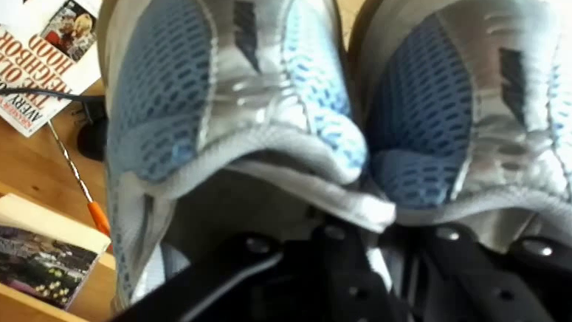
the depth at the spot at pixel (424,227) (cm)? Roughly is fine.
Close to 13cm.

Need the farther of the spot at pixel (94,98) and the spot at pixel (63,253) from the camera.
That's the spot at pixel (94,98).

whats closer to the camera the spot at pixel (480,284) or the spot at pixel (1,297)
The spot at pixel (480,284), it seems.

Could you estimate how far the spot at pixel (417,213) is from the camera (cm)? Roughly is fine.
Maybe 13cm.

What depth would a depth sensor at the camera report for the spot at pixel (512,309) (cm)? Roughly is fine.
That's 10cm.

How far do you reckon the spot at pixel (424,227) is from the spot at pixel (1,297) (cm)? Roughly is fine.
Looks like 39cm.

